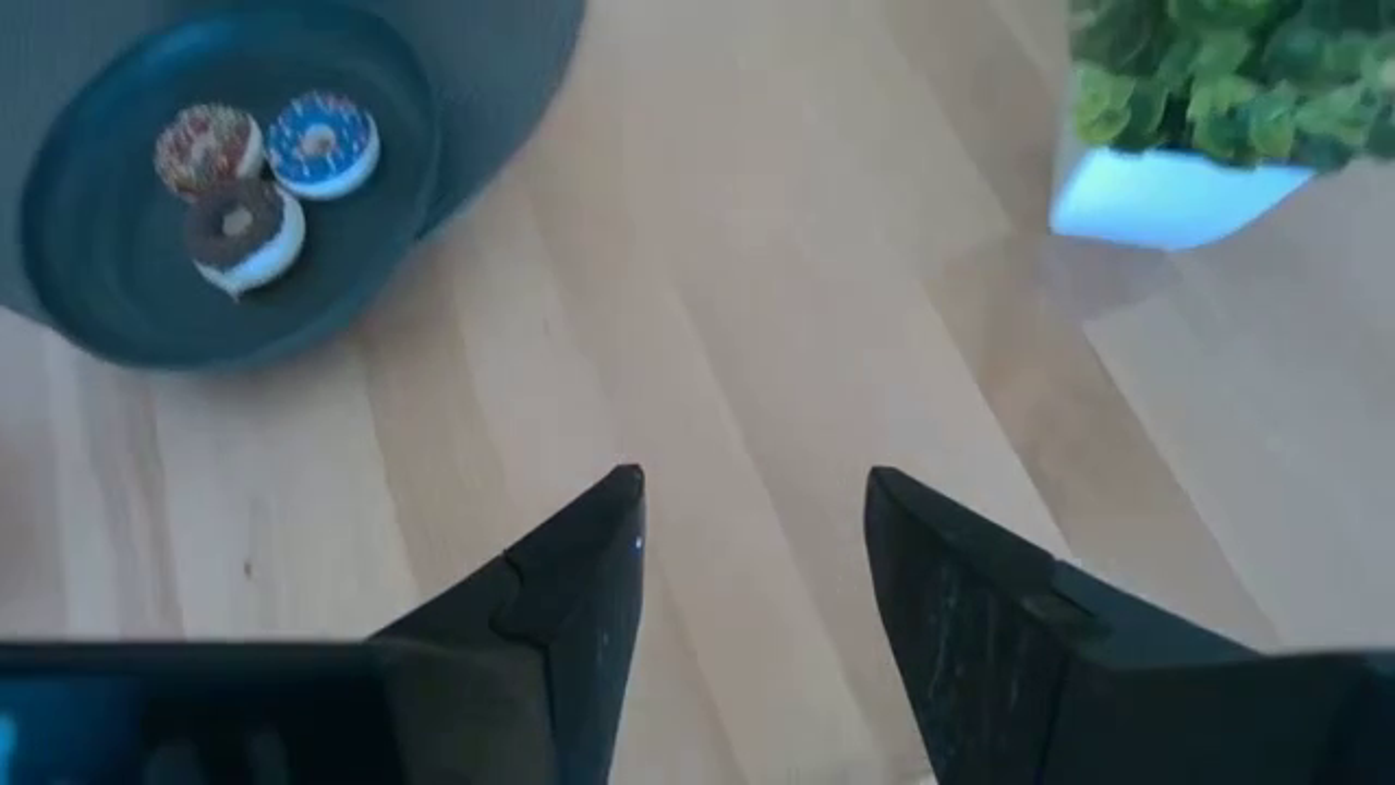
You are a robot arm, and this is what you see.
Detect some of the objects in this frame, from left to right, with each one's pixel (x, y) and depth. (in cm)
1. dark round plate: [107, 264], 31.6 cm
2. small donut: [203, 147], 31.4 cm
3. small donut: [243, 234], 29.6 cm
4. small donut: [321, 147], 31.1 cm
5. green potted plant: [1191, 121], 19.9 cm

